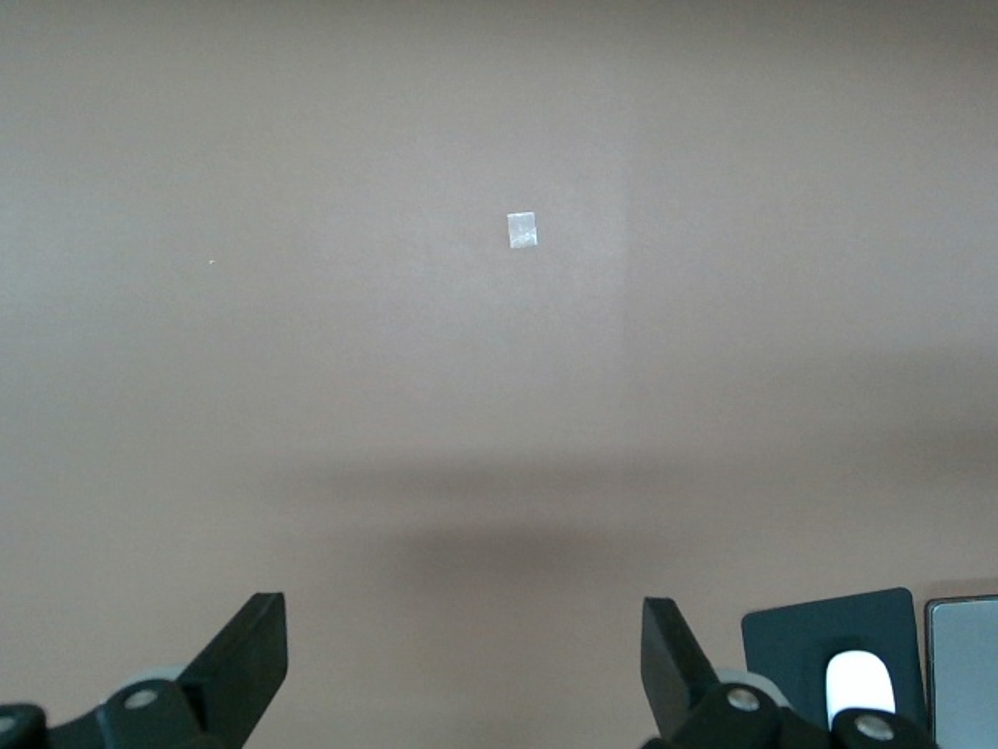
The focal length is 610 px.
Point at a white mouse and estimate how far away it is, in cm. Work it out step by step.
Location: (858, 679)
Edge pixels: (826, 690), (889, 677)
Size in pixels = √((889 - 826)² + (690 - 677)²) = 64 px
True size ≈ 5.8 cm
Depth = focal length · true size / size in pixels = 610 · 5.8 / 64 = 55.3 cm
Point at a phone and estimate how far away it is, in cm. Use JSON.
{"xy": [961, 624], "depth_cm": 55.5}
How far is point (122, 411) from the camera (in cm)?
55.1
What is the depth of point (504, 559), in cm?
56.1
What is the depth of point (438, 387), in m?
0.549
